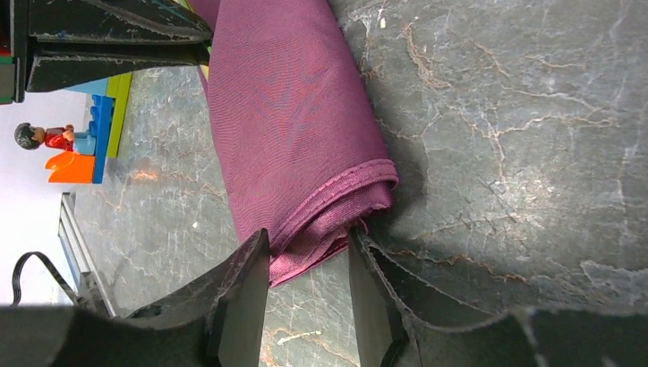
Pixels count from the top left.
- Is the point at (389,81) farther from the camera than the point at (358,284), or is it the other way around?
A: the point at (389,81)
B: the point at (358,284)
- A
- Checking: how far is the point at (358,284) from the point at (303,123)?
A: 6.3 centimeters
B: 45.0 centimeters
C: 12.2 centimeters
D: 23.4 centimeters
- A
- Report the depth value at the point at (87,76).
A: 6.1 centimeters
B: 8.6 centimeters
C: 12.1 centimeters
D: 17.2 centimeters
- D
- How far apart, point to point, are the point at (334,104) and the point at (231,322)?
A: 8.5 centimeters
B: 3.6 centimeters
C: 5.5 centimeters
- A
